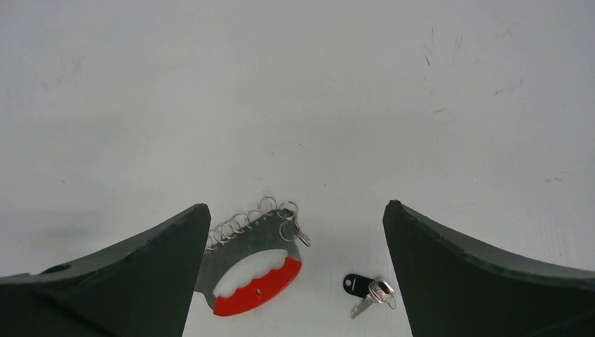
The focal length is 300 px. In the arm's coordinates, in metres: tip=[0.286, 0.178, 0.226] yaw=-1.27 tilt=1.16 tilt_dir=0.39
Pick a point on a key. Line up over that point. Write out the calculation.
Key: at (379, 292)
Spot straight below the gripper: (336, 234)
Error right in the image ≈ 0.043 m
Error up in the image ≈ -0.061 m
Image right, in the arm's axes = (cos(yaw), sin(yaw)) = (cos(-1.27), sin(-1.27)) = (0.296, -0.955)
Image up, in the arm's axes = (-sin(yaw), cos(yaw)) = (0.955, 0.296)
Move = error right · image right + error up · image up = 0.043 · (0.296, -0.955) + (-0.061) · (0.955, 0.296) = (-0.046, -0.059) m
Target = tip + move = (0.286, 0.178) + (-0.046, -0.059) = (0.240, 0.119) m
Length of the move = √((-0.046)² + (-0.059)²) = 0.075 m
Lined up to begin with (within 0.02 m)? 0.075 ≥ 0.02, so no
